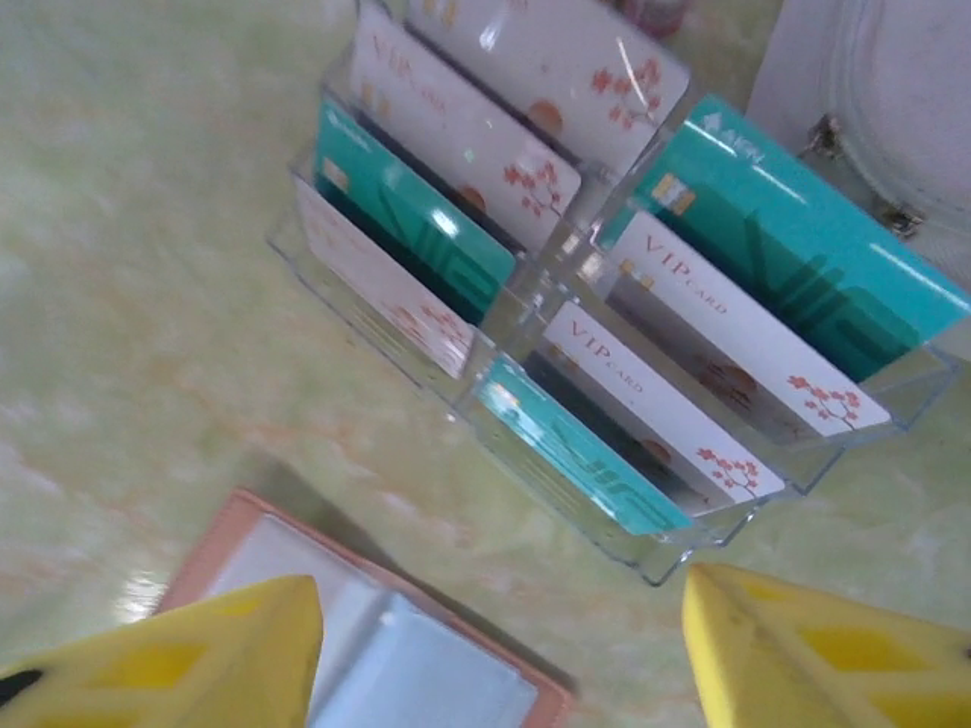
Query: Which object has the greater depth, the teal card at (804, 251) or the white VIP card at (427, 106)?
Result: The white VIP card.
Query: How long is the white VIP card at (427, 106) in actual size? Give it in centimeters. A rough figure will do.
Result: 9 cm.
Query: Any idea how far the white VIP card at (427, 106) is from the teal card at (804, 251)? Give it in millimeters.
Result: 118 mm.
